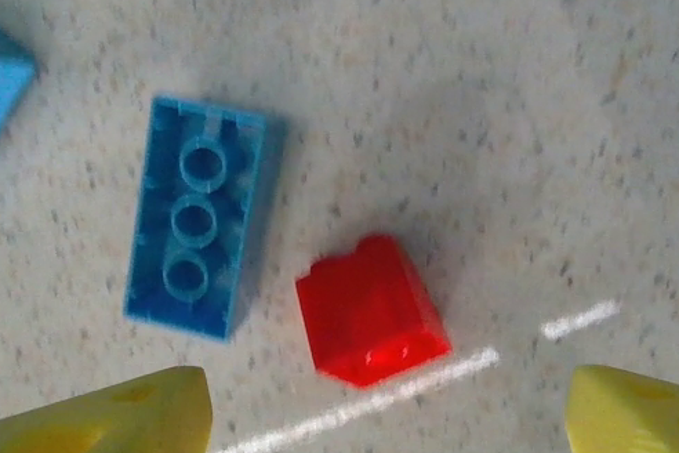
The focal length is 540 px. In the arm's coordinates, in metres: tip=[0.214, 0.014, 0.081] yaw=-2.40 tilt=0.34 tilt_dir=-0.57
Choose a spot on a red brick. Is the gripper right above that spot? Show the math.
Red brick: pixel (373, 312)
Where the gripper would land: (403, 299)
Offset right in the image ≈ -0.008 m
Offset up in the image ≈ -0.003 m
Image right, in the arm's axes = (cos(yaw), sin(yaw)) = (cos(-2.40), sin(-2.40)) = (-0.737, -0.675)
Image up, in the arm's axes = (-sin(yaw), cos(yaw)) = (0.675, -0.737)
Move = offset right × image right + offset up × image up = -0.008 × (-0.737, -0.675) + (-0.003) × (0.675, -0.737) = (0.004, 0.008) m
New position = tip + move = (0.214, 0.014) + (0.004, 0.008) = (0.218, 0.022) m
Length of the move = √(0.004² + 0.008²) = 0.009 m
Lined up (within 0.02 m)? 0.009 < 0.02, so yes
